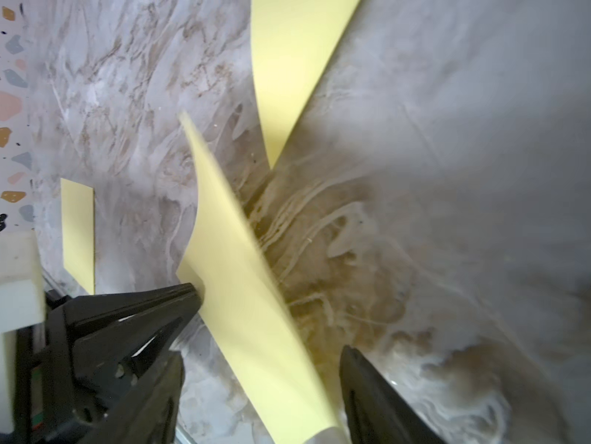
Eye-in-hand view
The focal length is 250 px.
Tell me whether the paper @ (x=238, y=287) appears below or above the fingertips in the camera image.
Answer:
above
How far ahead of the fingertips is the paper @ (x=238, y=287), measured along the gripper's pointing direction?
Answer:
6.9 centimeters
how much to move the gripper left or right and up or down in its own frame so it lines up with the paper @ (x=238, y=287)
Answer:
left 1.7 centimeters, then down 2.5 centimeters
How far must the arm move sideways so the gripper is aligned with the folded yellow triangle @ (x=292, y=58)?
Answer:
right 1.3 centimeters
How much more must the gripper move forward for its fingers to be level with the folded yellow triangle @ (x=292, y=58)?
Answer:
8.0 centimeters
